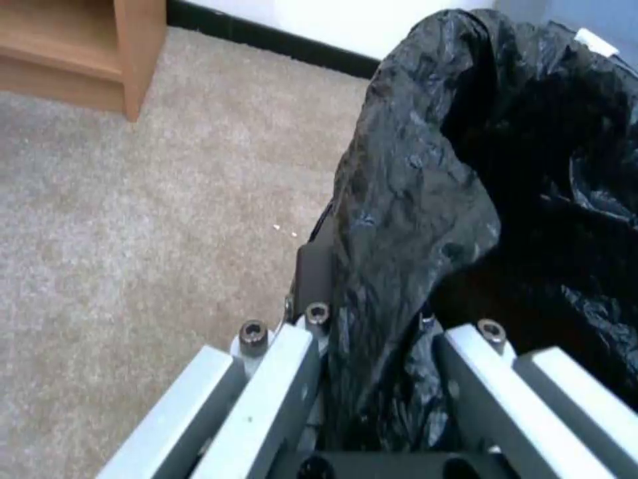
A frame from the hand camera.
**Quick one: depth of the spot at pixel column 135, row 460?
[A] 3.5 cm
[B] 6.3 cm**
B

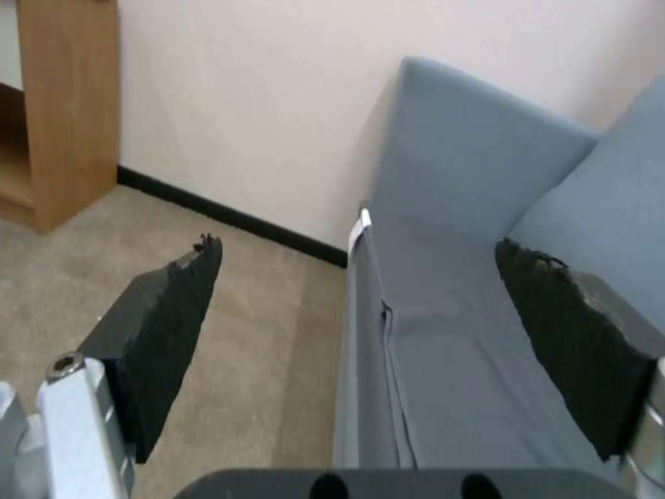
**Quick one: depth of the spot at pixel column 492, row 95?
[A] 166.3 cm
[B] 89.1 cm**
B

